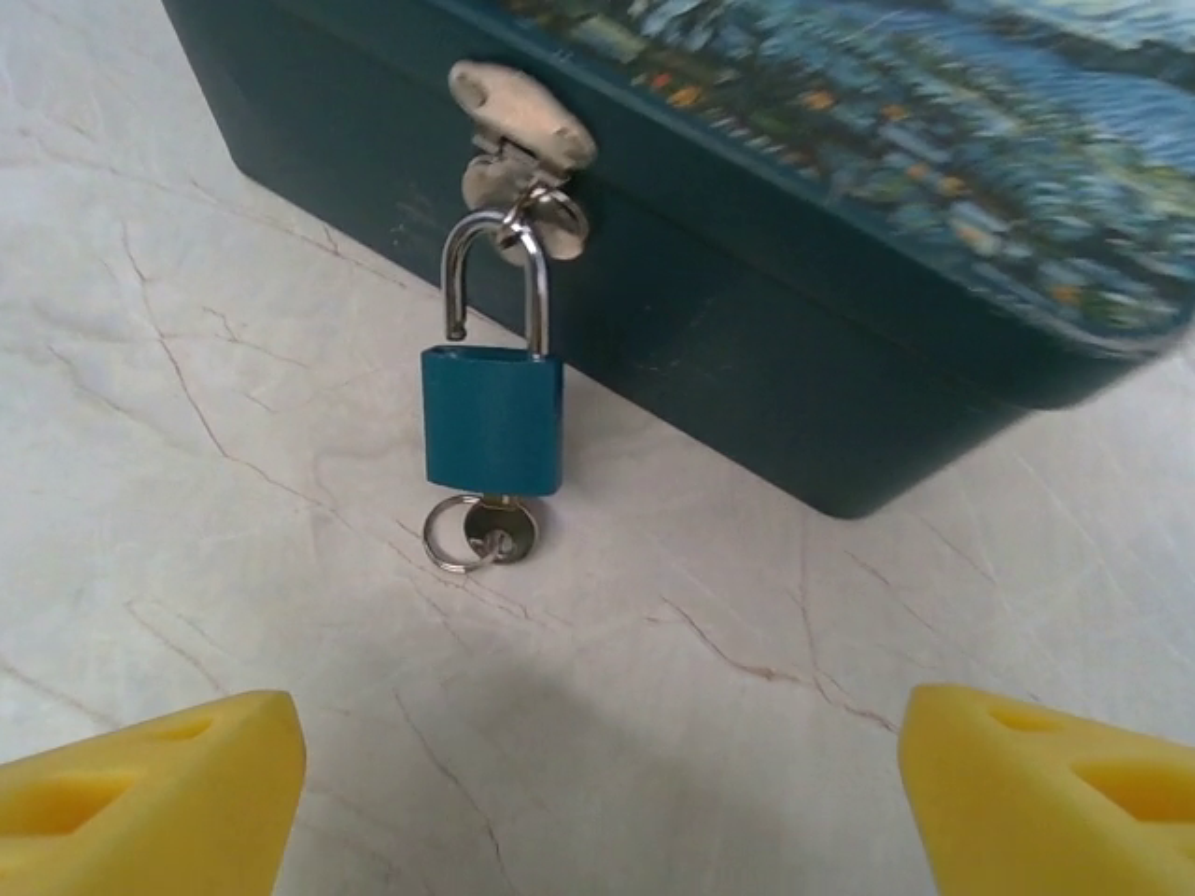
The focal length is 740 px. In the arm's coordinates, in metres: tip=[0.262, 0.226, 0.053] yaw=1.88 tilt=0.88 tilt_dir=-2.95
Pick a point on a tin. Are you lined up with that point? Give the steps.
Tin: at (747, 318)
Spot straight below the gripper: (567, 740)
Offset right in the picture: about 0.022 m
Offset up in the picture: about 0.059 m
Picture right, in the arm's axes = (cos(yaw), sin(yaw)) = (cos(1.88), sin(1.88)) = (-0.304, 0.953)
Picture up, in the arm's axes = (-sin(yaw), cos(yaw)) = (-0.953, -0.304)
Move = offset right * picture right + offset up * picture up = 0.022 * (-0.304, 0.953) + 0.059 * (-0.953, -0.304) = (-0.063, 0.003) m
Goal = tip + move = (0.262, 0.226) + (-0.063, 0.003) = (0.199, 0.229) m
Distance to move = sqrt((-0.063)^2 + 0.003^2) = 0.063 m
Lined up (within 0.02 m)? 0.063 >= 0.02, so no
